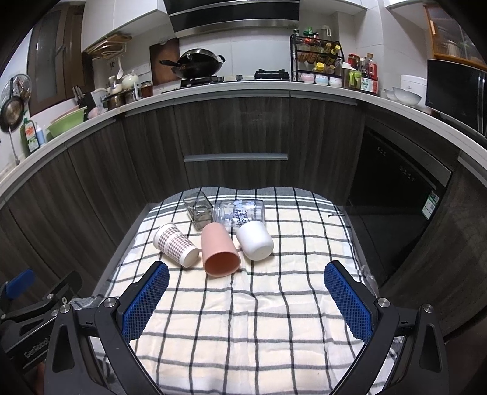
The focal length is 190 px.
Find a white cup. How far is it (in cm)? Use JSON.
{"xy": [256, 242], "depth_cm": 36.4}
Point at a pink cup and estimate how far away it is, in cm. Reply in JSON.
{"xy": [218, 251], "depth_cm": 32.8}
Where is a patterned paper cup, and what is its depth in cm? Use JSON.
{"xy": [169, 240], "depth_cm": 36.9}
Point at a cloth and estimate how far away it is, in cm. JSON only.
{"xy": [266, 328], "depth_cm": 27.3}
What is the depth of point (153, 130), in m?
0.910
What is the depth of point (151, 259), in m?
0.398
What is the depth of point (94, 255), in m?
0.721
